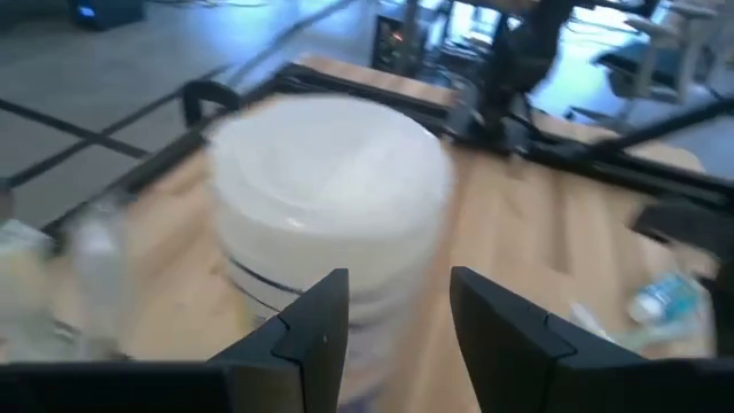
The tub @ [334, 189] lies at a distance from the spot at [61, 367] of about 10.7 centimeters.
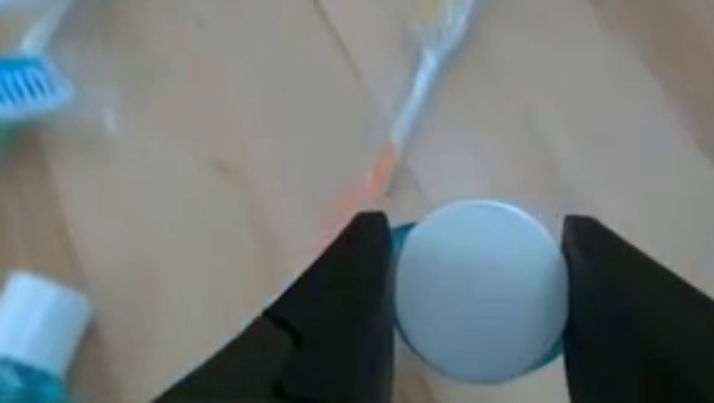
The small round pale cap @ [480, 292] lies at a distance from the spot at [478, 11] of about 17.9 centimeters.
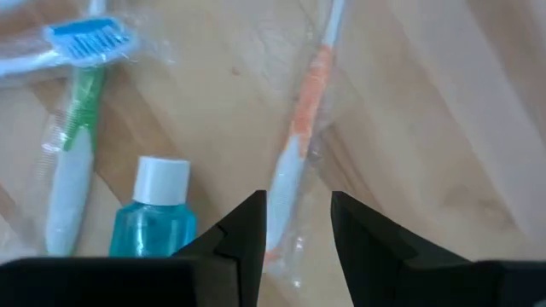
The spot at [307, 151] lies at a distance from the spot at [345, 212] of about 6.5 centimeters.
